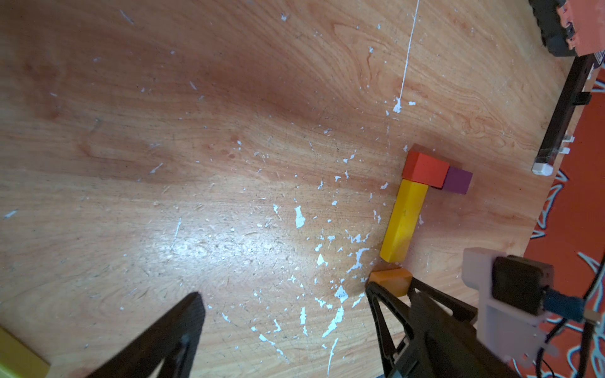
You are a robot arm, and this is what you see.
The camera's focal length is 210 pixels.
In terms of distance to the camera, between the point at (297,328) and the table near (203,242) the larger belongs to the point at (297,328).
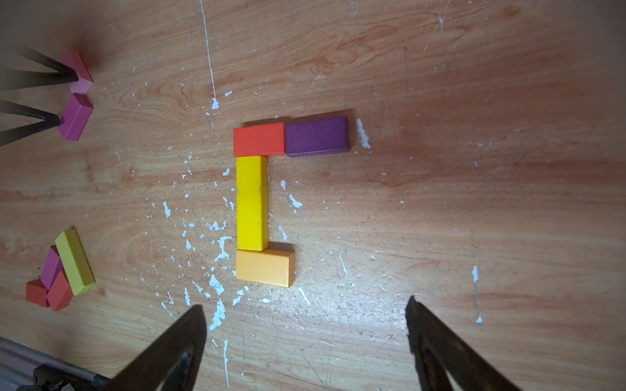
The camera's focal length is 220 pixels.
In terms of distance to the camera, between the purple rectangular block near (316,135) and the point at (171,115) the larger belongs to the point at (171,115).
